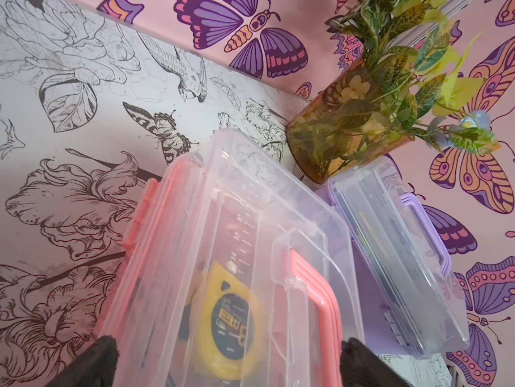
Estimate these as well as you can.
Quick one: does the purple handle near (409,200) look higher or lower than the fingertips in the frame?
Higher.
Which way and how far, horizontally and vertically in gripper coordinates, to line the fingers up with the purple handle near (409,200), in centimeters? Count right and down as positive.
(+27.5, +6.4)
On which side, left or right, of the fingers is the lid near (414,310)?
right
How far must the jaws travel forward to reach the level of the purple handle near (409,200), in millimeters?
279
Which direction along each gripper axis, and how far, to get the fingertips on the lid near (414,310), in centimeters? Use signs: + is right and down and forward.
(+24.2, +16.3, +16.8)
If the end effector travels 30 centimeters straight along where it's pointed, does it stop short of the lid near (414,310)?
Nope.
